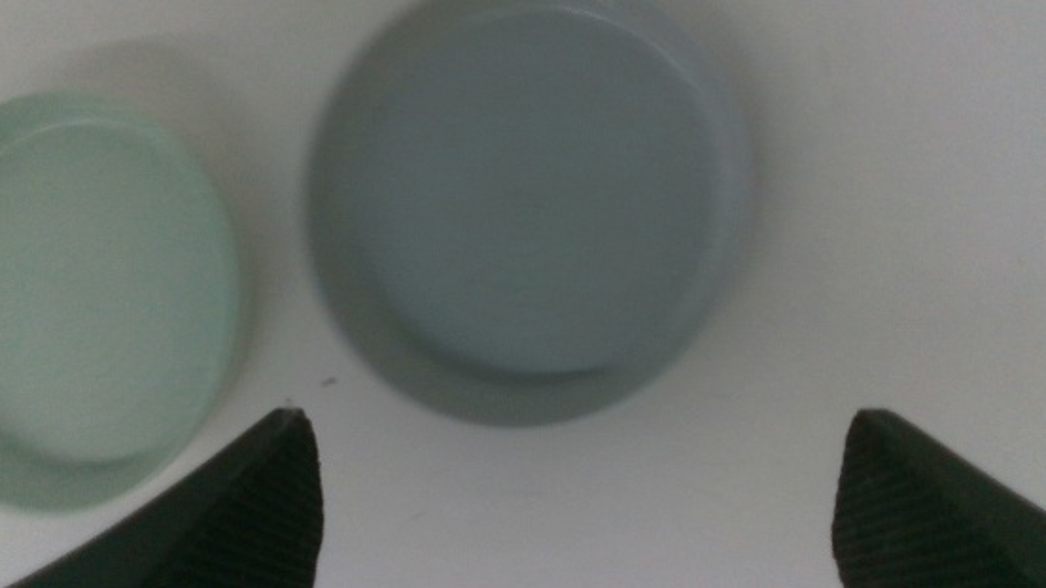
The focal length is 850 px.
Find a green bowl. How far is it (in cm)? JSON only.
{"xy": [78, 288], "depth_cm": 40.2}
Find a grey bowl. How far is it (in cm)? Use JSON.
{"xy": [523, 195], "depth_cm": 35.5}
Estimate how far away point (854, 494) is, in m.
0.112
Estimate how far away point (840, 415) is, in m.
0.322
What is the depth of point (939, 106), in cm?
32.3
